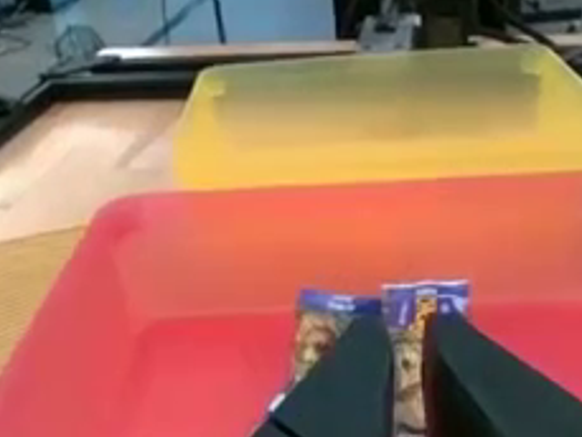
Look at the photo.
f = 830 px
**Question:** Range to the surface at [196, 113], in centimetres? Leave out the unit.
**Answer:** 55.3

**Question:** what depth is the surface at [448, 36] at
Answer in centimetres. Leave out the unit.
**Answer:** 69.4

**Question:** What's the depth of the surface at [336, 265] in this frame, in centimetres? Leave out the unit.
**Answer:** 41.4

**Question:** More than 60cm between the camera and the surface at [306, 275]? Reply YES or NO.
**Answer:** NO

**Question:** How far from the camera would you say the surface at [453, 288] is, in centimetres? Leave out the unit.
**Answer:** 38.6

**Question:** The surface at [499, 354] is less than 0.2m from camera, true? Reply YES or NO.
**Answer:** YES

